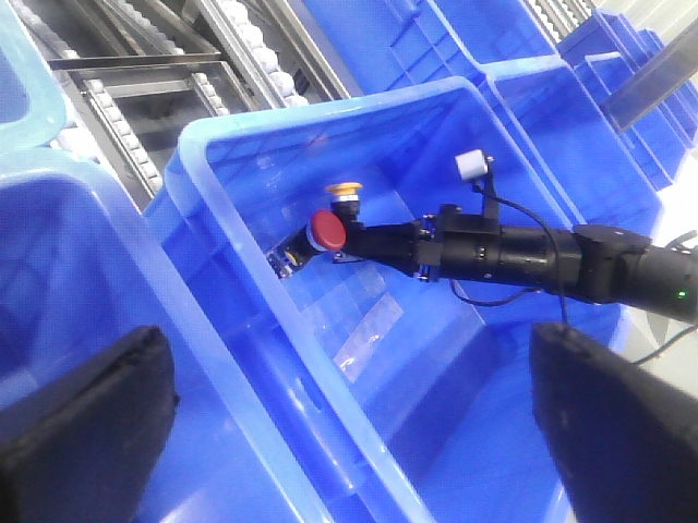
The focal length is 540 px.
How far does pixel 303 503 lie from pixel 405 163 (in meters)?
0.482

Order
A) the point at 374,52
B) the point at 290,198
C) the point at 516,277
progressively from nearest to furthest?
the point at 516,277 → the point at 290,198 → the point at 374,52

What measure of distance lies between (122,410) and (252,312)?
0.648 ft

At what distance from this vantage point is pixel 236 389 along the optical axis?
0.780 feet

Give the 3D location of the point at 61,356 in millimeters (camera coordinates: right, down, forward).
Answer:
(-160, 65, 303)

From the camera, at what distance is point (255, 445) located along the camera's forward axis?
0.772 ft

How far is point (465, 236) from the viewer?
18.26 inches

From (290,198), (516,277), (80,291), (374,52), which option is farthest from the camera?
(374,52)

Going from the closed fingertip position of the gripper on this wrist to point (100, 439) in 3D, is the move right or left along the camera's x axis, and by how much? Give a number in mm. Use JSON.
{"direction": "left", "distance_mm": 39}

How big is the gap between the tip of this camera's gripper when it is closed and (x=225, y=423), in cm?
14.2

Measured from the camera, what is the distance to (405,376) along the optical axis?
1.756ft

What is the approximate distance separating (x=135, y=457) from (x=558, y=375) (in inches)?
3.17

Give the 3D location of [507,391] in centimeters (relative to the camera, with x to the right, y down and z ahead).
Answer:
(16.4, 15.8, 56.0)

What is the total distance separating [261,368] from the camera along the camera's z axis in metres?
0.287

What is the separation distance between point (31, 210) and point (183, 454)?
0.135 m

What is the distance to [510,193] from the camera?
2.005ft

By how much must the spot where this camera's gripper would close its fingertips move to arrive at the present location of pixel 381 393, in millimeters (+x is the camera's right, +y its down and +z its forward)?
(30, 112, 390)

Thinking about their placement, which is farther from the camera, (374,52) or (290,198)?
(374,52)

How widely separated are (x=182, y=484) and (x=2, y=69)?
0.699 ft

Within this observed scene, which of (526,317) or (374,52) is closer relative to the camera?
(526,317)

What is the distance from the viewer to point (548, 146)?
1.060m

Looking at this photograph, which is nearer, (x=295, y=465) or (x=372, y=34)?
(x=295, y=465)

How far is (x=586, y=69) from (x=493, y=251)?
744 mm

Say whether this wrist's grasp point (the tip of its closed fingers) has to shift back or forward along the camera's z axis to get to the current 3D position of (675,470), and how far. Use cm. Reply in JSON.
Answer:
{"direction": "back", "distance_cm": 4.6}

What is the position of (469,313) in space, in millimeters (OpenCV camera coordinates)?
(147, 90, 660)

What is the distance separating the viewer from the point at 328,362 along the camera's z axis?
287 mm

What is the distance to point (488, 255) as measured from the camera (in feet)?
1.509
